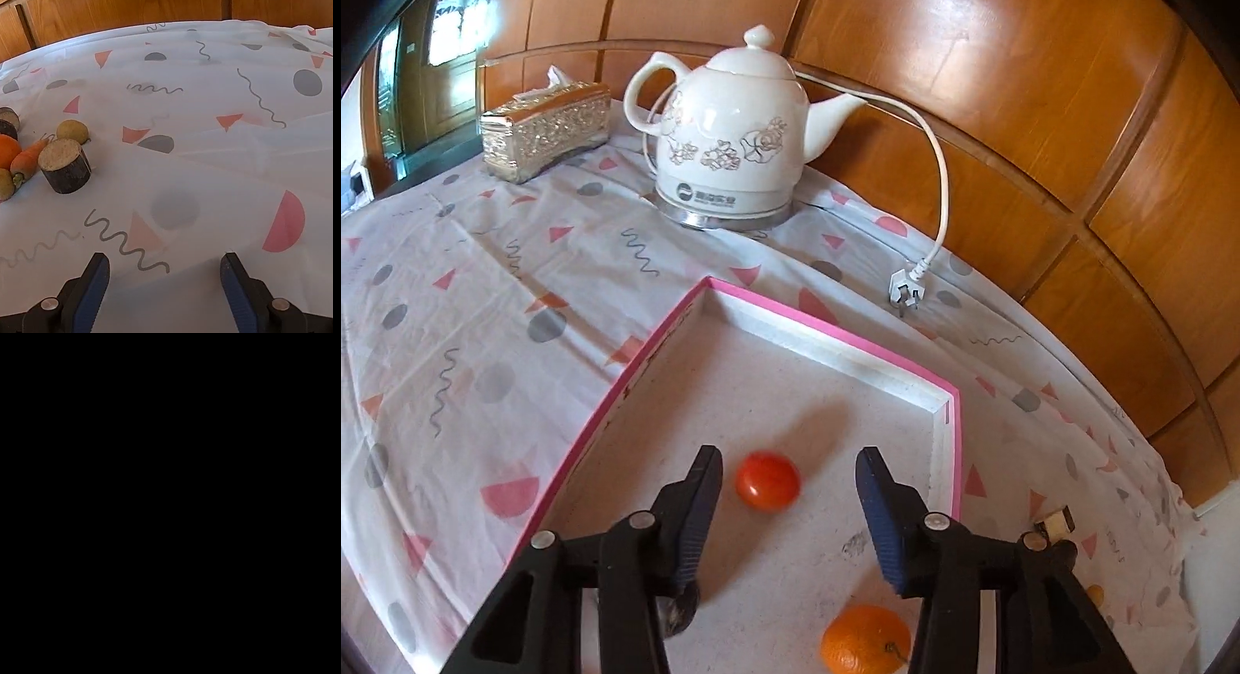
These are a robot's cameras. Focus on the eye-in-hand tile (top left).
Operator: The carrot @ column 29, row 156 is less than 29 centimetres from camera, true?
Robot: yes
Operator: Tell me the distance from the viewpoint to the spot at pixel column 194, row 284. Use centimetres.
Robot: 10.9
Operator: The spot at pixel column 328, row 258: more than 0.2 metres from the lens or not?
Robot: no
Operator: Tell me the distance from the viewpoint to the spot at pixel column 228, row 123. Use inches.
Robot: 7.8
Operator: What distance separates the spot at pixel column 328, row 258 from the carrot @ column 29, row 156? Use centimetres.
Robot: 23.1
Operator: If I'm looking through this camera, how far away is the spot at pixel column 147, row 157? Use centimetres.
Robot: 17.8
